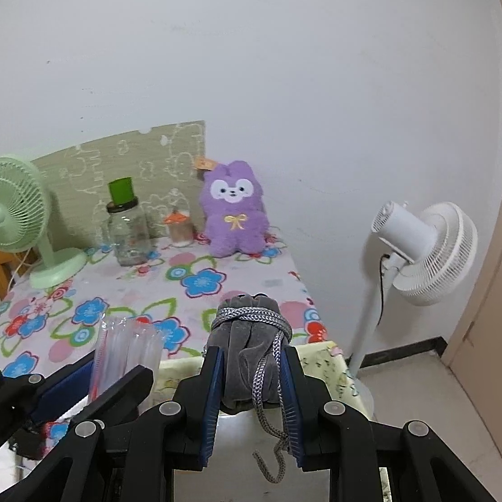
Q: Is the purple plush toy narrow enough relative to a 29 centimetres gripper opening? Write 1 for yes and 0 for no.
A: 1
Q: the spot where the green desk fan seen at column 21, row 221 is: what camera-relative move (left/right, up/down, forward/back) gets the green lid seen at column 121, row 189 there? I need it in cm. No need to be exact.
A: left: 19, down: 7 and back: 9
Q: To end up at the purple plush toy, should the green desk fan seen at column 21, row 221 be nudged left or right?
A: right
